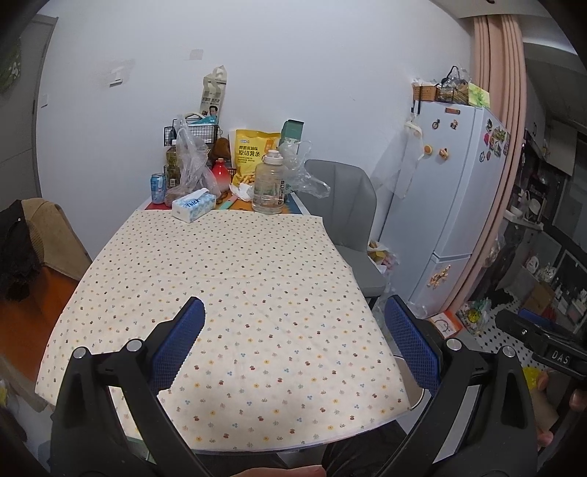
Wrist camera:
Question: Of point (330, 103) and point (201, 191), which has the smaller depth?
Answer: Point (201, 191).

Question: From the camera, how far is point (455, 349)? Round it. Don't use digits.
Answer: Six centimetres.

Question: Compute the norm of the vector from point (455, 349) to point (208, 55). Round it. Don't use digits.
Answer: One hundred thirty-three centimetres.

Question: Check whether point (187, 310) lies at a greater depth than point (382, 251). (yes/no)
Answer: No.

